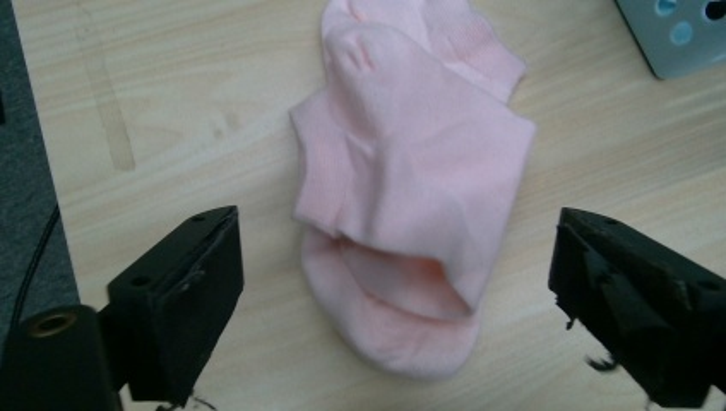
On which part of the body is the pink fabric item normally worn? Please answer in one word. Feet
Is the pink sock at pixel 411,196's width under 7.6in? yes
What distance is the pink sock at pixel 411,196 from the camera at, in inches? 5.3in
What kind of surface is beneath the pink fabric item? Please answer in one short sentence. The pink fabric item is on a light surface with a wood-grain pattern.
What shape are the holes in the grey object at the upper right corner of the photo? Round
